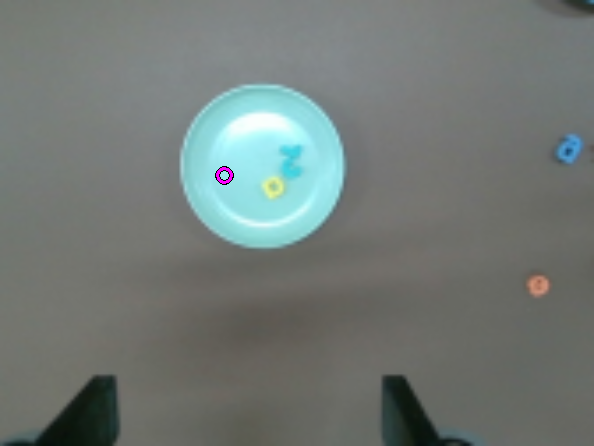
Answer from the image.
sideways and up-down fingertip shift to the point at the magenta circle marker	Left 2.3 inches, up 3.0 inches
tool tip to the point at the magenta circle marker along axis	16.0 inches
